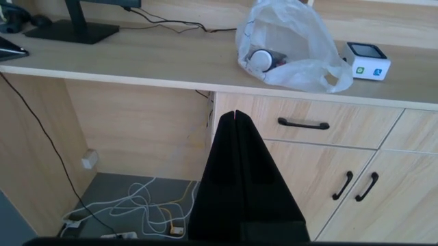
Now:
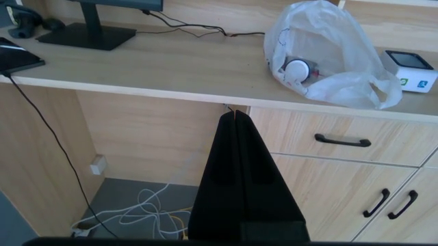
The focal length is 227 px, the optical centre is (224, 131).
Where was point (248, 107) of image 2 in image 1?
[215, 92]
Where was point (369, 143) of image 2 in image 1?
[327, 126]
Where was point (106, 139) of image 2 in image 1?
[96, 133]
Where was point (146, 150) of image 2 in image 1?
[135, 144]
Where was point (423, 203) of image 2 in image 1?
[386, 185]
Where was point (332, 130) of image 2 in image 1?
[293, 113]
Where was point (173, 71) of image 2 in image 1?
[148, 61]
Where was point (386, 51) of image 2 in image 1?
[347, 43]
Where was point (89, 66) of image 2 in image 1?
[70, 57]
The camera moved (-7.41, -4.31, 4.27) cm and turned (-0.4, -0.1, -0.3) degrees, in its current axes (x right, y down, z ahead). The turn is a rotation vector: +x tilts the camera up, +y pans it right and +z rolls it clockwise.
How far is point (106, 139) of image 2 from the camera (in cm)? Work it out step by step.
In image 1: (96, 133)
Lens distortion: small
Without the rotation = (96, 133) rotated by (0.4, 0.1, 0.3) degrees = (97, 131)
Disparity in x = 97 − 106 = -9 px, too small to triangulate
Depth by eye ≈ 120.7 cm
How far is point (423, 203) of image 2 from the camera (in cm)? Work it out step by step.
In image 1: (386, 185)
Lens distortion: too large to triangulate
Depth by eye ≈ 68.0 cm
